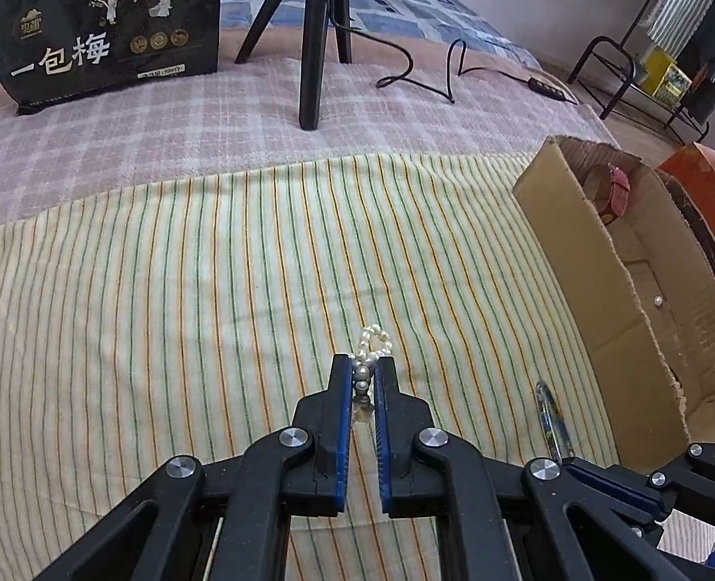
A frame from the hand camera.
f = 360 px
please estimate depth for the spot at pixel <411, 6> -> 22.0 inches
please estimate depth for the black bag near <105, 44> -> 8.0 inches
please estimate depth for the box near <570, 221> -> 8.4 inches
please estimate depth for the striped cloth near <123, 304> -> 6.4 inches
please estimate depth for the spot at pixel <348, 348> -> 7.1 inches
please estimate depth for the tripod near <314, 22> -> 8.7 inches
